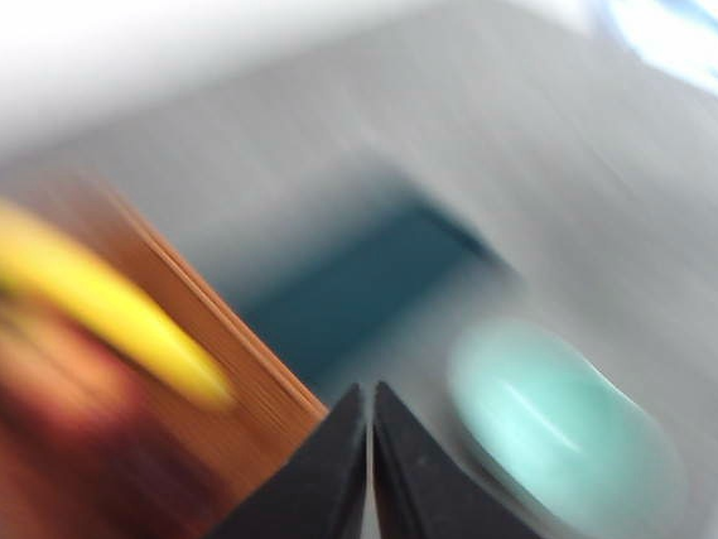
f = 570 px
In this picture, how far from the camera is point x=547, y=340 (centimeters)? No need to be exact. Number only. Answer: 55
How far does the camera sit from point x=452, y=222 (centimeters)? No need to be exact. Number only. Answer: 66
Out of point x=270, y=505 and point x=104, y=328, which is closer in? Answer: point x=270, y=505
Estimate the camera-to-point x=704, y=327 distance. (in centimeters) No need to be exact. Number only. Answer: 57
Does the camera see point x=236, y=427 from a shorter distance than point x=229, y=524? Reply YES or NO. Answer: NO
